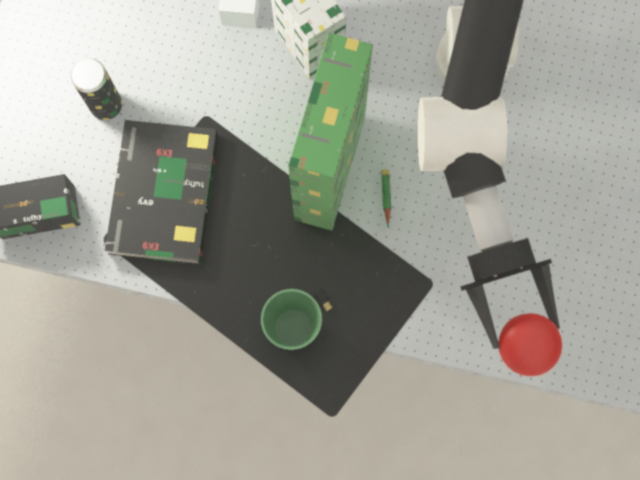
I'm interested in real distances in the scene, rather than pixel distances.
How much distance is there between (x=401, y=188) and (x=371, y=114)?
12.8 cm

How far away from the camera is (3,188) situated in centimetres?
160.8

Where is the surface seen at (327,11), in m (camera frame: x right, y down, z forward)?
(0.011, -0.331, 1.570)

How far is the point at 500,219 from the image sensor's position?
4.185ft

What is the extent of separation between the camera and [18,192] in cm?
160.6

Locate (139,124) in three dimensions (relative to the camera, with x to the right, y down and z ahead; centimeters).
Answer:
(-27.8, -17.8, 167.1)

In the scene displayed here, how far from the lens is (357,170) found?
5.523ft

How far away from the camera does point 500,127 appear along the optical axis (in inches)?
49.53

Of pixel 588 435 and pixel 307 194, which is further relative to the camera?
pixel 588 435

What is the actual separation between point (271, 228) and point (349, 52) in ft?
1.181

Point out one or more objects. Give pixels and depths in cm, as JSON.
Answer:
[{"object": "marker", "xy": [386, 194], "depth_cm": 166.2}]

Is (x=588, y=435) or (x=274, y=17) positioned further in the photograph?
(x=588, y=435)

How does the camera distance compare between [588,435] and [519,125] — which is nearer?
[519,125]

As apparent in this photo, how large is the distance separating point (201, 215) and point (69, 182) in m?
0.205

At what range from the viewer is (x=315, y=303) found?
1.545m

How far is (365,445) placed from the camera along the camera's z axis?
225.6cm

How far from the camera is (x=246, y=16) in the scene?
1692 millimetres

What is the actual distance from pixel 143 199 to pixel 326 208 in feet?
0.976
